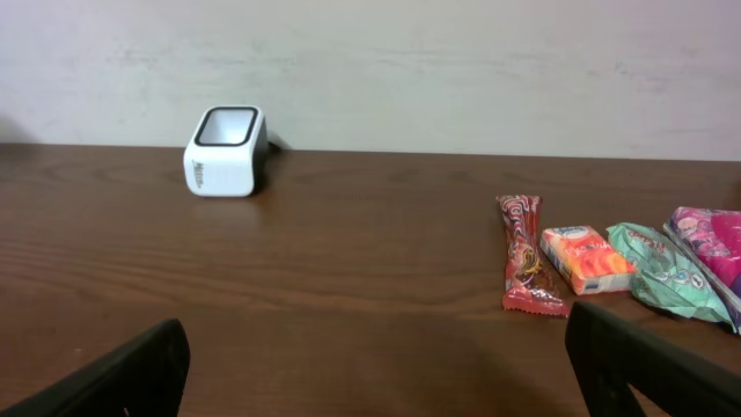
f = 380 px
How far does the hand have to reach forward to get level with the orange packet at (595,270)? It's 20.6 cm.
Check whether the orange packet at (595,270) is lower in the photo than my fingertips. No.
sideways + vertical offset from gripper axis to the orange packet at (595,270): It's 20.0 cm right and 11.6 cm down.
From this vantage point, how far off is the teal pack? It's roughly 30.2 cm from the lens.
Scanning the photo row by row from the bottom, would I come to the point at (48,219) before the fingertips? No.
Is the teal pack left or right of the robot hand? My answer: right.
